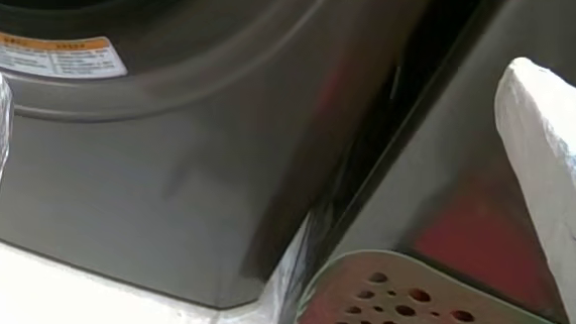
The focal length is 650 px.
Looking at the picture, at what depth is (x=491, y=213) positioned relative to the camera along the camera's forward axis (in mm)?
498

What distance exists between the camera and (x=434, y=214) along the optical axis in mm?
527

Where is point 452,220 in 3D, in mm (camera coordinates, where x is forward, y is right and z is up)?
(523, 122, -43)

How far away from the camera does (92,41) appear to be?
20.21 inches

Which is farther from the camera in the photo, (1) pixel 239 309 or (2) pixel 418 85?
(1) pixel 239 309

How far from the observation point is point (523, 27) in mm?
391

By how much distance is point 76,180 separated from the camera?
0.618m

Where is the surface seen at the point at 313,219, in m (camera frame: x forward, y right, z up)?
(0.653, 0.022, -0.054)

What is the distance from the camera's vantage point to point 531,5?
0.380 m

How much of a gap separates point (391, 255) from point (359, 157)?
0.271 feet

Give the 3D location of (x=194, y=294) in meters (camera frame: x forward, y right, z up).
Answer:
(0.764, -0.110, -0.151)

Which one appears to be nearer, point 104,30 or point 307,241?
point 104,30

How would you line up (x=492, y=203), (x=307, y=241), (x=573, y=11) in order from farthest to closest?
(x=307, y=241), (x=492, y=203), (x=573, y=11)

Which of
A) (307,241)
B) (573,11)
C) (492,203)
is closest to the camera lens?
(573,11)

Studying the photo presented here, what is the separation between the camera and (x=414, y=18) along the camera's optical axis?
1.430 feet

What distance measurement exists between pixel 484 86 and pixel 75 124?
0.328 metres

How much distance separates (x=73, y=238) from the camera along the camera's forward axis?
2.325ft

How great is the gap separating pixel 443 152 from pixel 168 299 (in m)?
0.424

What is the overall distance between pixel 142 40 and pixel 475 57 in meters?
0.246

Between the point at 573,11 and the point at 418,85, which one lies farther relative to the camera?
the point at 418,85

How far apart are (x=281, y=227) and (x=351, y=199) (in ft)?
0.262

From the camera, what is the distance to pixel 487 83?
0.429 metres

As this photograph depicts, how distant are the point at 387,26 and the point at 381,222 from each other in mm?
198
